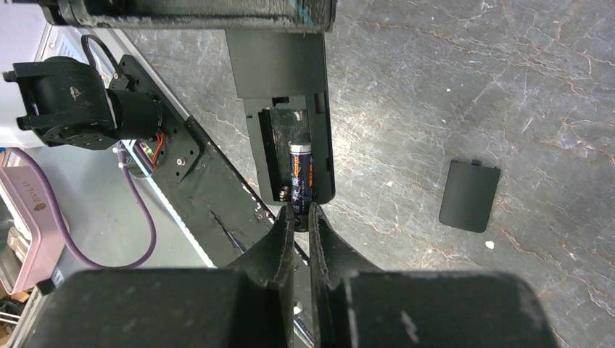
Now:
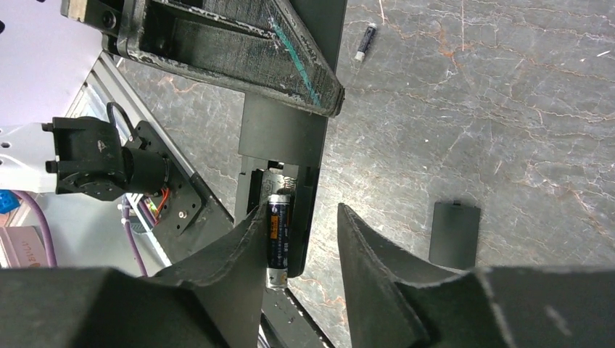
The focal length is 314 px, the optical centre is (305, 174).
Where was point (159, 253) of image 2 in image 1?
[160, 198]
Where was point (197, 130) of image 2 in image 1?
[188, 68]
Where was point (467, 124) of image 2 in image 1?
[498, 72]
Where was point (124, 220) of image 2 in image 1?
[121, 165]
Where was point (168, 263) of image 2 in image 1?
[171, 209]
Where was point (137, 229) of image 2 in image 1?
[136, 174]
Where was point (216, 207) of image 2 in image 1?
[215, 154]
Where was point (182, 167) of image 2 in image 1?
[175, 109]
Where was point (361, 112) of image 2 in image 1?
[375, 53]
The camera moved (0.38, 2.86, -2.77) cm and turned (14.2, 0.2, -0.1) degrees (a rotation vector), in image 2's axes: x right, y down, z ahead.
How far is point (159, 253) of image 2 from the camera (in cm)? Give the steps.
Same point in image 1: (160, 198)
Lens distortion: small
Without the rotation = (160, 198) rotated by (-14.2, -0.2, 0.1) degrees = (151, 279)
Disparity in y = 279 - 253 = 26 px
Pixels from centre = 279 - 174 = 105 px
Depth = (focal length * move down - pixels from centre * move ahead) / disparity = (314 * 2.86 - 105 * (-2.77)) / 26 = (898.04 - (-290.85)) / 26 = 1188.89 / 26 = 45.7 cm
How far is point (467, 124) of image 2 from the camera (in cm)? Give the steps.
Same point in image 1: (498, 72)
Lens distortion: small
Without the rotation = (498, 72) rotated by (-14.2, -0.2, 0.1) degrees = (488, 154)
Disparity in y = 154 - 124 = 30 px
Pixels from centre = 154 - 174 = -20 px
Depth = (focal length * move down - pixels from centre * move ahead) / disparity = (314 * 2.86 - (-20) * (-2.77)) / 30 = (898.04 - 55.4) / 30 = 842.64 / 30 = 28.1 cm
